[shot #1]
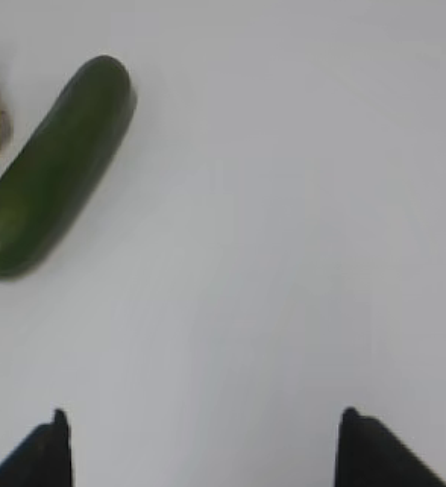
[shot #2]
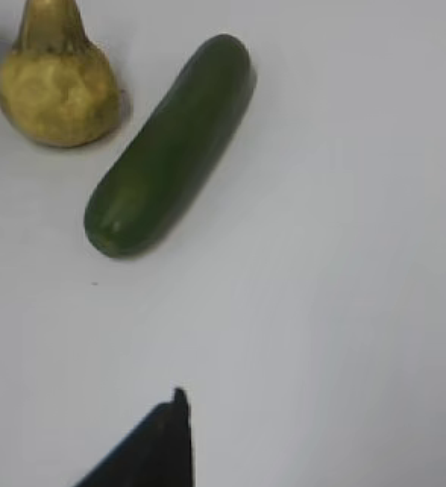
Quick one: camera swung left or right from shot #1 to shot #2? Left.
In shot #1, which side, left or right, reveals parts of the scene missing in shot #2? Right.
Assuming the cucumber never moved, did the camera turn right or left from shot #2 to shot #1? Right.
